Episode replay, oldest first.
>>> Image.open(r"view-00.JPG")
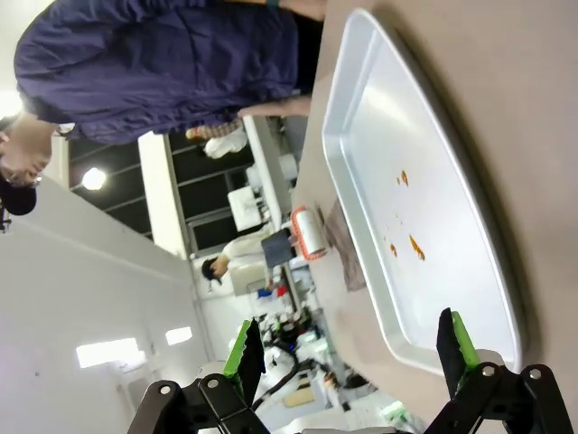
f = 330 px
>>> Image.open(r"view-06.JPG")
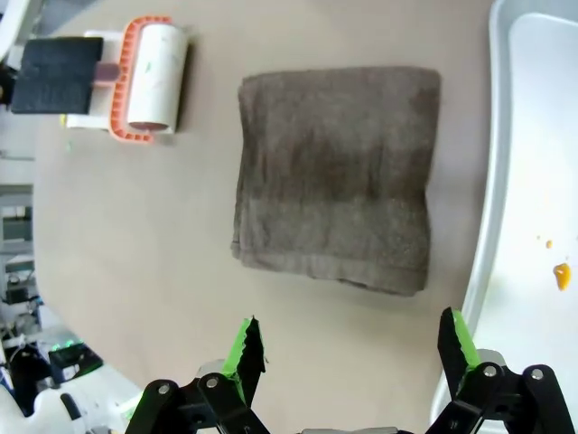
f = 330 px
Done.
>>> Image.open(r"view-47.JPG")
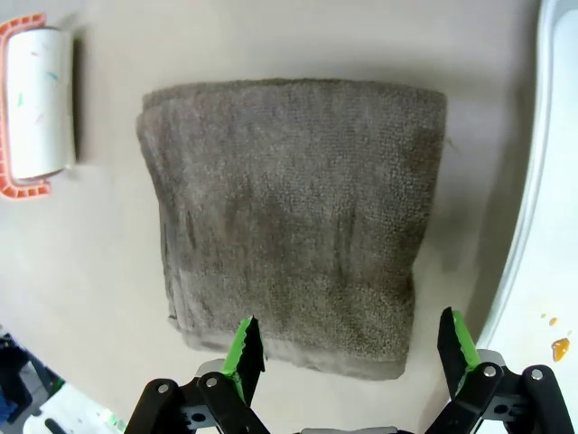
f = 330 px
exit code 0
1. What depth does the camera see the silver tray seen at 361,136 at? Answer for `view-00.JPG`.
0.411 m.
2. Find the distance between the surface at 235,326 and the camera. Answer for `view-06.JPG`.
0.299 m.
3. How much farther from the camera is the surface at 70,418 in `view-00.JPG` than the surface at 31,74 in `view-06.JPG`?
1.423 m.
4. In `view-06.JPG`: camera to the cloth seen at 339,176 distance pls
0.229 m.
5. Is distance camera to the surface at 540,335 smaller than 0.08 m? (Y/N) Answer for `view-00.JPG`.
N.
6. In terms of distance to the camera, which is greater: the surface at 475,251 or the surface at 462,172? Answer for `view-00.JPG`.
The surface at 475,251.
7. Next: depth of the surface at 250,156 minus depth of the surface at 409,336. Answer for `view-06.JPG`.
0.040 m.
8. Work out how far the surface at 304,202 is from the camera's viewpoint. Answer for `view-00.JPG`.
0.974 m.
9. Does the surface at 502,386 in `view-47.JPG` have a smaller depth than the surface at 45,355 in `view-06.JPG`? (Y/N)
Y.
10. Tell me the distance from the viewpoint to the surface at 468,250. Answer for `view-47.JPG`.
0.147 m.
